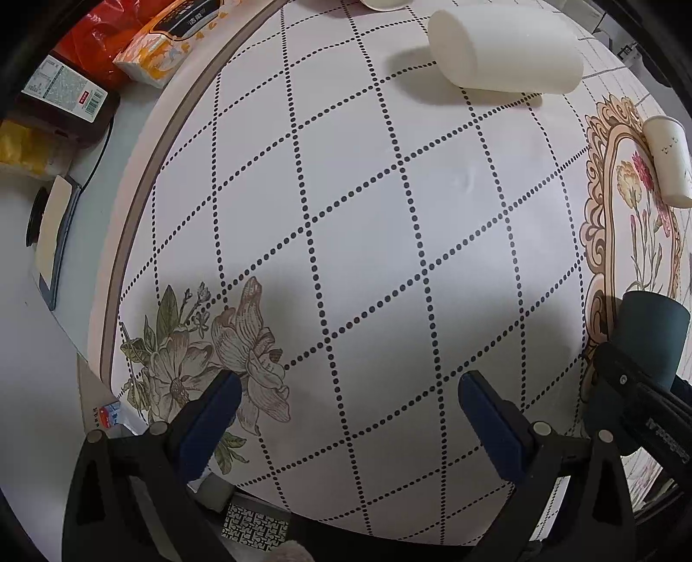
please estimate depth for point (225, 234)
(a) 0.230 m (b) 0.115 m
a
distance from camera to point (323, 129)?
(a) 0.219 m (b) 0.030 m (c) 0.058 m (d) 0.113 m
a
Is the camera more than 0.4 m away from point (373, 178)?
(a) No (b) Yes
a
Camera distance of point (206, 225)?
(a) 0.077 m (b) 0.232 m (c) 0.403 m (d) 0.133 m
b
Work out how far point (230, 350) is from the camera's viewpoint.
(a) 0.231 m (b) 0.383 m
a
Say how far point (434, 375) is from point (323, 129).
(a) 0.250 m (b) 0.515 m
a
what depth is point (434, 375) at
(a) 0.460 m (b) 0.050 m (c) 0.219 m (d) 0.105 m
c
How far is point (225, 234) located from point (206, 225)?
0.028 m
